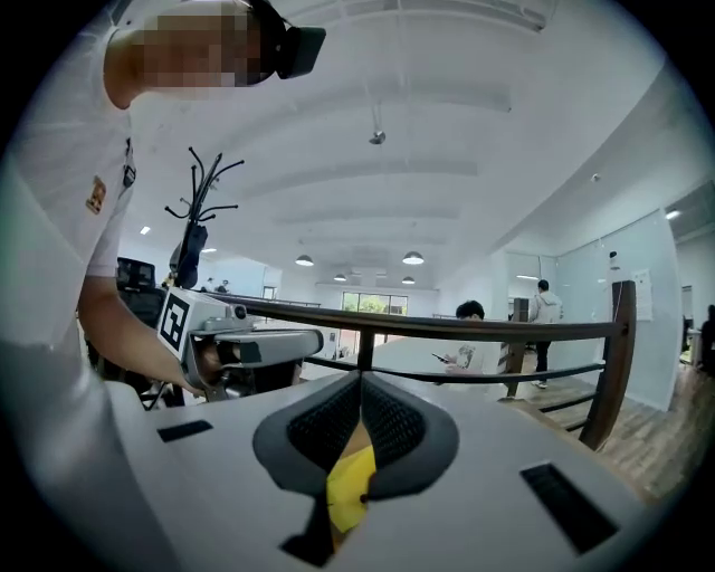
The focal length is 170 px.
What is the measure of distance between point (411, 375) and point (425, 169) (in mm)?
3999

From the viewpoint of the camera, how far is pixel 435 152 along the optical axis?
2616 mm

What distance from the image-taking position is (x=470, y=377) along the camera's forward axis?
63.2cm

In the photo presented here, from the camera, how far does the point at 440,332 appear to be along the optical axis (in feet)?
2.171

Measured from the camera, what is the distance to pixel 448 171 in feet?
9.753

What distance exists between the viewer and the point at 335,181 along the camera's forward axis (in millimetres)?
3678

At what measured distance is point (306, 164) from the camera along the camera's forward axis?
3.192 m

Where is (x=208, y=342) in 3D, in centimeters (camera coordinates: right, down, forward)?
(-15.9, 5.6, 13.8)

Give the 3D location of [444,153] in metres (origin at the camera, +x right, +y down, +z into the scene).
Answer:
(1.660, -2.669, 2.588)

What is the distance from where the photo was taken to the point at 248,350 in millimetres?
139

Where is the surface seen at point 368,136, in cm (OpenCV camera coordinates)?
(15.6, -284.5, 251.8)

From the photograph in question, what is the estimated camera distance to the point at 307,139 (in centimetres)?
256.7

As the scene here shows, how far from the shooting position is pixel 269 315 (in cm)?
78.8
